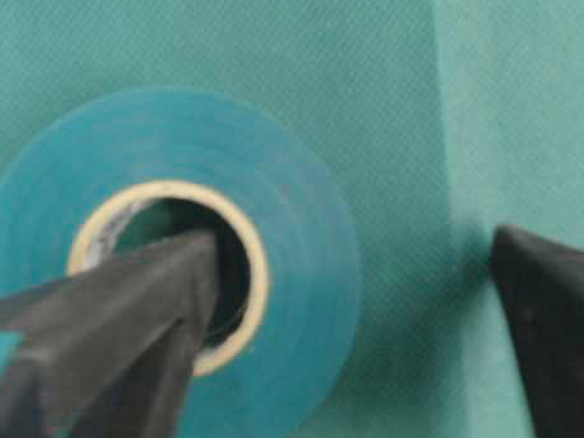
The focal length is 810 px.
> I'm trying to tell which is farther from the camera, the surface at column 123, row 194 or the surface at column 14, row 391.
The surface at column 123, row 194
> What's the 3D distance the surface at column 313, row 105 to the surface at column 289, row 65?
0.4 in
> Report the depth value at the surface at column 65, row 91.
6.5 in
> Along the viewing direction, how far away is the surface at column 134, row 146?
5.8 in
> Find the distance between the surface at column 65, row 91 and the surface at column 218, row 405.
2.7 in
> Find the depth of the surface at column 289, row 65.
6.4 in
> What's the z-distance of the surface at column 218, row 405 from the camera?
5.8 in
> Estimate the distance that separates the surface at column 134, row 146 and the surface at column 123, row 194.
0.4 in
